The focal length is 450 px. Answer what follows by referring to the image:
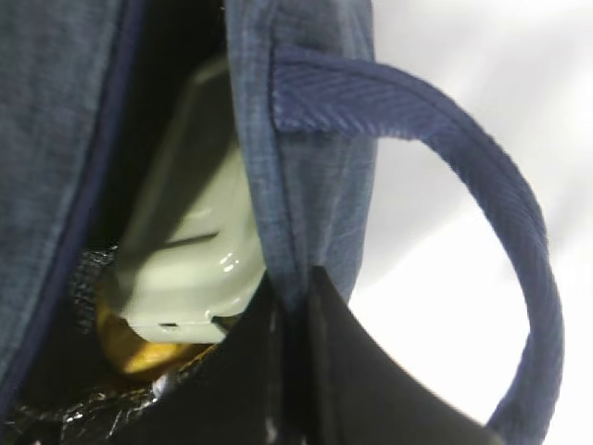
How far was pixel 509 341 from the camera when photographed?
25.2 centimetres

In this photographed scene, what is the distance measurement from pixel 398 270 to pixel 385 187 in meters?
0.049

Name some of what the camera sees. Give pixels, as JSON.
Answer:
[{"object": "yellow pear", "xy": [140, 352]}, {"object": "handle", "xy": [482, 185]}]

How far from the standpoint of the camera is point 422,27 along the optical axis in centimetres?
26.2

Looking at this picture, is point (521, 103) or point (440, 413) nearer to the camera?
point (440, 413)

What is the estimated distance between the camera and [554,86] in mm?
244

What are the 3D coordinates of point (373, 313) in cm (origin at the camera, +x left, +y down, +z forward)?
(-4.4, 6.4, 26.8)

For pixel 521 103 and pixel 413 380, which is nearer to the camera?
pixel 413 380

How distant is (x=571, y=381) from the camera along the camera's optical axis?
0.800ft

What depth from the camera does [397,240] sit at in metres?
0.266

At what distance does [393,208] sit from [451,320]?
0.233 feet

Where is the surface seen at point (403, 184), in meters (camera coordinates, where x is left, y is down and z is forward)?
(-0.061, -0.012, 0.264)

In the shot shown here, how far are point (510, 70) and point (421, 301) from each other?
0.137 m

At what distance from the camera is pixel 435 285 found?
0.261 m

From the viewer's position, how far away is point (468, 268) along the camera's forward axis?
257 millimetres

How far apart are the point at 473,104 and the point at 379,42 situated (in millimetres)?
65

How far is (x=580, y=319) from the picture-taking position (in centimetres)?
24.3

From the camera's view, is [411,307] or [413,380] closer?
[413,380]
